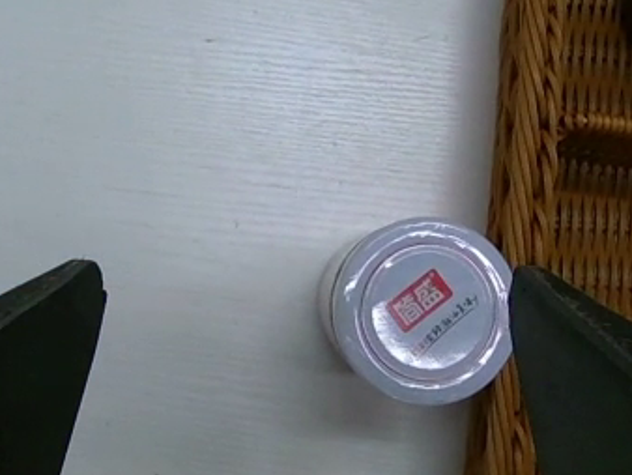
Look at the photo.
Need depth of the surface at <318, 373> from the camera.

The surface at <318, 373> appears at a camera distance of 32.9cm.

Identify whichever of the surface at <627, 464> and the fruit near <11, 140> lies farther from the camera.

I don't see the fruit anywhere in the frame.

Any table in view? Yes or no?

yes

